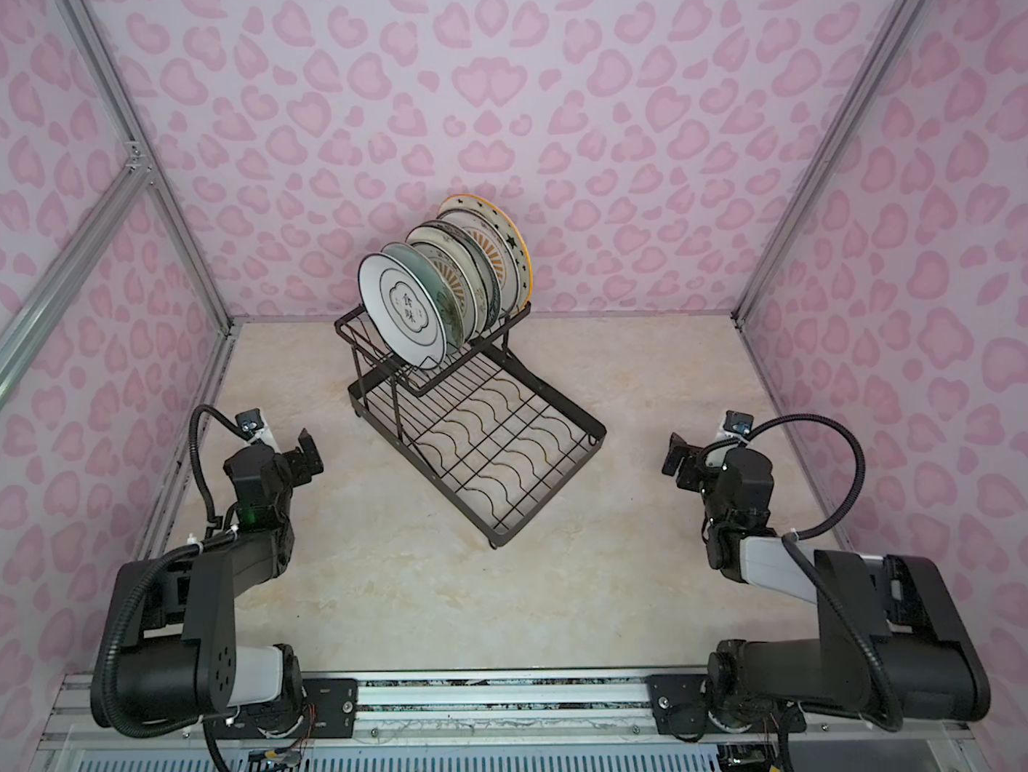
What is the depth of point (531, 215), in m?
1.072
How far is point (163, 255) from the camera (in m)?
1.048
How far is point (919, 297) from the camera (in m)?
0.814
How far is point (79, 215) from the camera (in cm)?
81.8
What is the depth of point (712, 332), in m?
1.208
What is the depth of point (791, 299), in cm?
110.9
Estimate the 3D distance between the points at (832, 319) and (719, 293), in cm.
26.0
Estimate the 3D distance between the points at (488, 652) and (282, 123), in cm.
91.2
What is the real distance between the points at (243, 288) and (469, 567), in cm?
76.9
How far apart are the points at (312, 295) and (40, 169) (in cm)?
54.7
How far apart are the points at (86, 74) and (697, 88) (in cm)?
95.7
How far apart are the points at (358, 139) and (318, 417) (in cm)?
52.3
